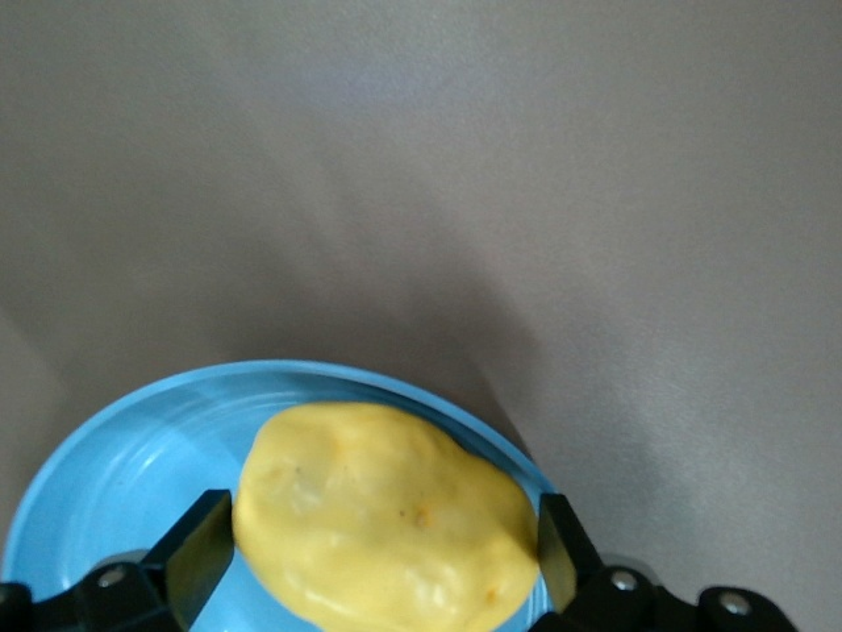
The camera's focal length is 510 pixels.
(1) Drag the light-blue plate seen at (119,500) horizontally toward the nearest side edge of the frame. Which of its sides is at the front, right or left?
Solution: Left
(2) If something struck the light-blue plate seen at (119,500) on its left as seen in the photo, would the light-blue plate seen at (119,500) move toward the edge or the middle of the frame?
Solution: The middle
